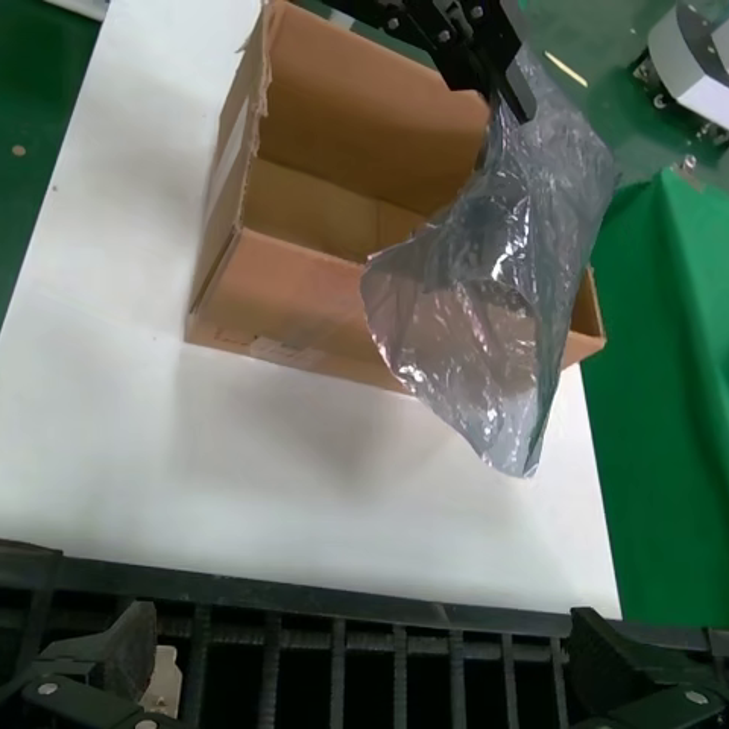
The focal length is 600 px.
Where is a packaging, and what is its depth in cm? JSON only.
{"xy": [345, 145], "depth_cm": 59.0}
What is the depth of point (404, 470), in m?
0.544
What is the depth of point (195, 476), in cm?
46.1
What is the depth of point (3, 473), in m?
0.405
